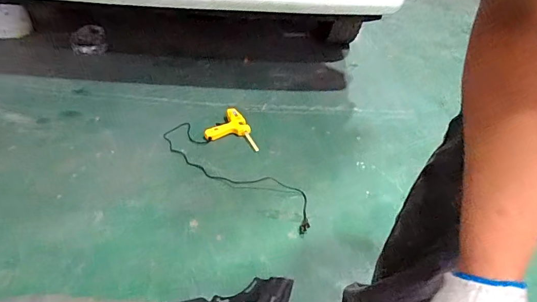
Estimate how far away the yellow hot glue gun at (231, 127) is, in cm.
136.7
